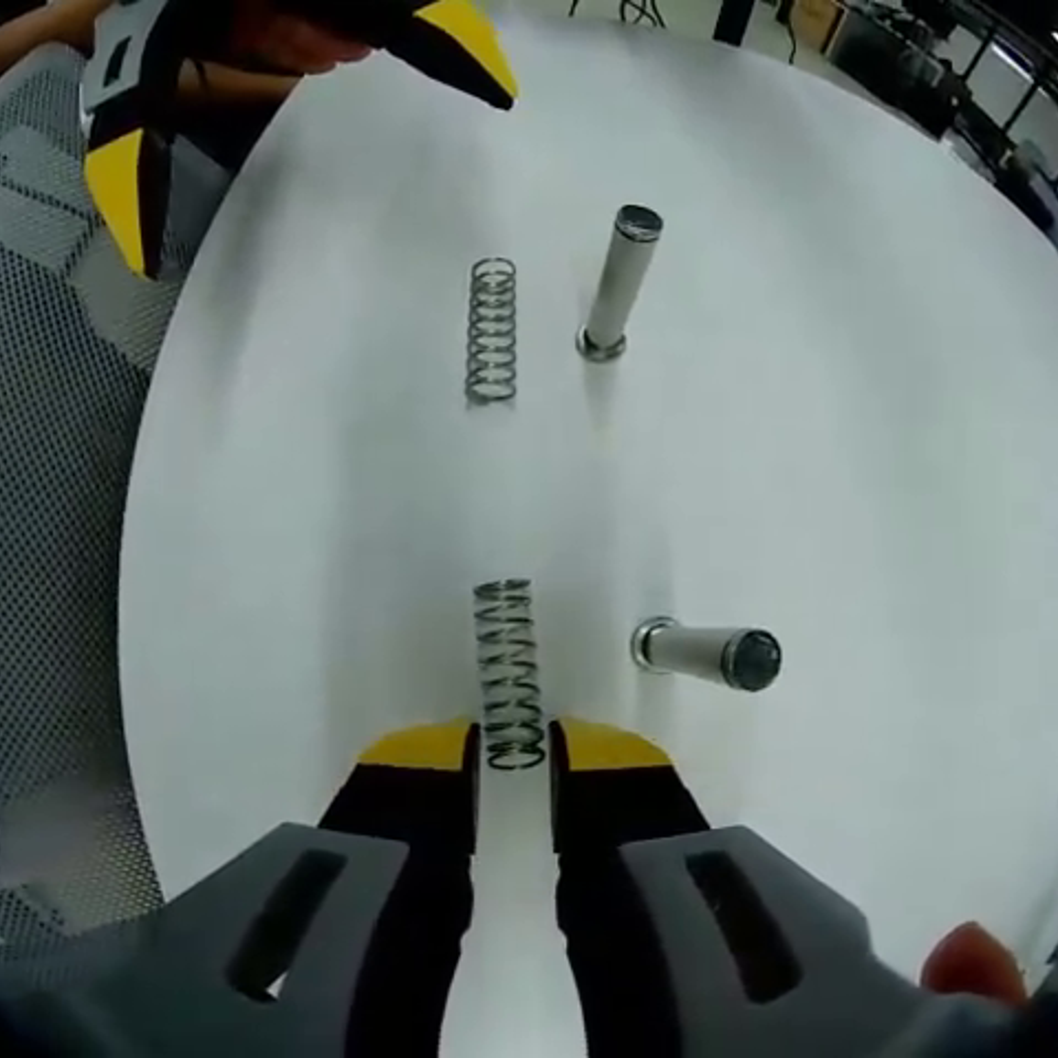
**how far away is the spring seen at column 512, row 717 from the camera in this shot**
120 millimetres.

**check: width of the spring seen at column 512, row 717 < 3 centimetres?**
Yes.

